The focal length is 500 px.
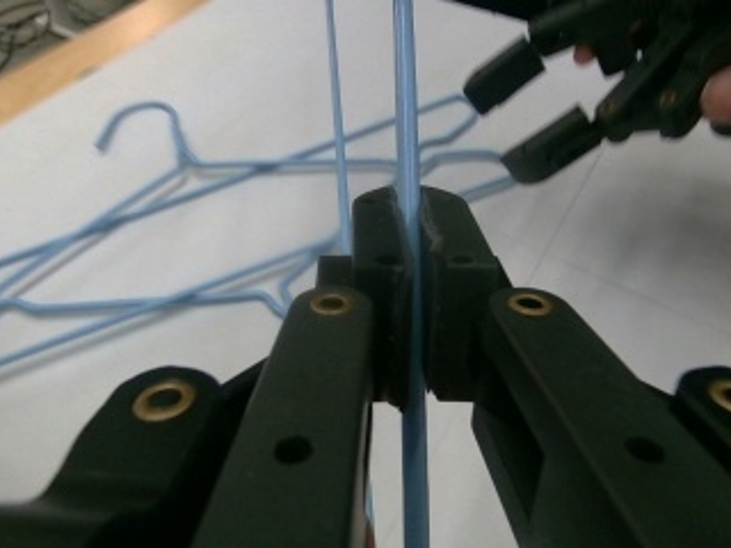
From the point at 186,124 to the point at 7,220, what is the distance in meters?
0.134

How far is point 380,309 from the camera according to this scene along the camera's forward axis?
3.52 inches

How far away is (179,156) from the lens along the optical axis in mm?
350

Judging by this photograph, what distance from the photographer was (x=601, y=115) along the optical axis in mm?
206

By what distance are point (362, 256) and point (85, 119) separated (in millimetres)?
373

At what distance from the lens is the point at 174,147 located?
1.170 feet

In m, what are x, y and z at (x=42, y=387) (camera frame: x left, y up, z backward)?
(0.162, -0.057, -0.248)

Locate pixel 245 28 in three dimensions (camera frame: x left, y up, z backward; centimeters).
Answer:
(11.0, 22.5, -45.4)

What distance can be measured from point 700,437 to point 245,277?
9.98 inches

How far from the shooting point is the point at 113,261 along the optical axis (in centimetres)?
29.5

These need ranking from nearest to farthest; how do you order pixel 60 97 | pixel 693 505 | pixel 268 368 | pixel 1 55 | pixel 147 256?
pixel 693 505
pixel 268 368
pixel 147 256
pixel 60 97
pixel 1 55

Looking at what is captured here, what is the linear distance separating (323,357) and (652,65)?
20.6 centimetres

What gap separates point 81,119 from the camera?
1.237 ft

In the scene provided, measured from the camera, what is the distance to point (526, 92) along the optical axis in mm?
385

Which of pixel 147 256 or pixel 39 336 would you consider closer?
pixel 39 336

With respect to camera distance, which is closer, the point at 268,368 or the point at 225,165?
the point at 268,368

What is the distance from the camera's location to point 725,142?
349 mm
